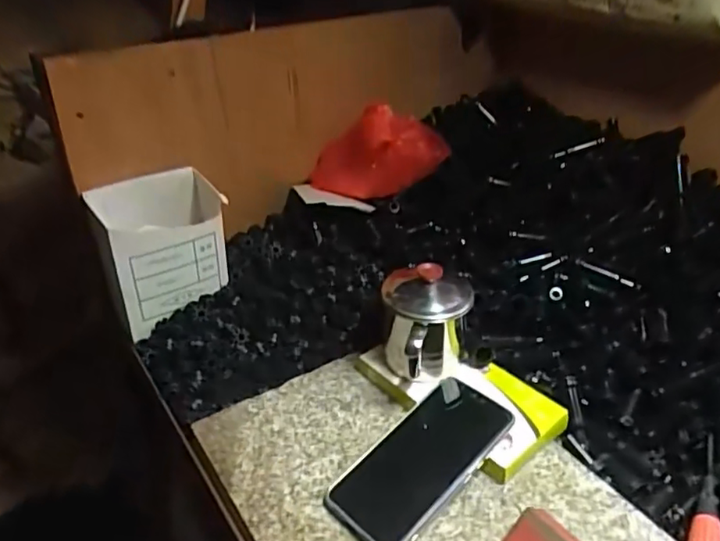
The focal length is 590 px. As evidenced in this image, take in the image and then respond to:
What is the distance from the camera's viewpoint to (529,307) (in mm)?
593

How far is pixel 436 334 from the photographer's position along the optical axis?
1.716 ft

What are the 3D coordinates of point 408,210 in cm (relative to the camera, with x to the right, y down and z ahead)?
(6.2, -7.7, 75.0)

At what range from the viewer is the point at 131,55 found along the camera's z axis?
1.850 ft

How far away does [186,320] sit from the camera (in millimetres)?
629

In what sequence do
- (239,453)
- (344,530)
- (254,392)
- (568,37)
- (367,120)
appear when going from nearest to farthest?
(344,530), (239,453), (254,392), (367,120), (568,37)

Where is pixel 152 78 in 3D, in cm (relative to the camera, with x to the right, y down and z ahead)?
(-20.7, -19.1, 58.4)

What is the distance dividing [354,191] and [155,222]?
270mm

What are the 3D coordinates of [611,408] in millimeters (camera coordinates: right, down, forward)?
(228, 125, 530)

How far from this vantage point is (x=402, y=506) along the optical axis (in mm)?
526

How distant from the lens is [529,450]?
49.0 centimetres

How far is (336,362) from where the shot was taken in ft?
1.968

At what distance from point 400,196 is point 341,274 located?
0.523 feet

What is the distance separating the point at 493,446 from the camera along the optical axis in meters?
0.472

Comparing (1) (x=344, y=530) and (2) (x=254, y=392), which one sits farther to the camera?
(2) (x=254, y=392)

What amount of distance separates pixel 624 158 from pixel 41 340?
0.953 m

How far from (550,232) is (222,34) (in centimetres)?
41.4

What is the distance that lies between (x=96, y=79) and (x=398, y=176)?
1.166 ft

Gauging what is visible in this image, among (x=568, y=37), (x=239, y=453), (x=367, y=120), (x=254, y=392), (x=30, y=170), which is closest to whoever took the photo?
(x=239, y=453)

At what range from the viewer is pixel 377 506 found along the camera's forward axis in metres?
0.525

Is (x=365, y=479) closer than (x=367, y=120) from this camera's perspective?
Yes

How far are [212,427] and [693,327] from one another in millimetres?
449

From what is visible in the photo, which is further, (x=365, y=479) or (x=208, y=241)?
(x=208, y=241)
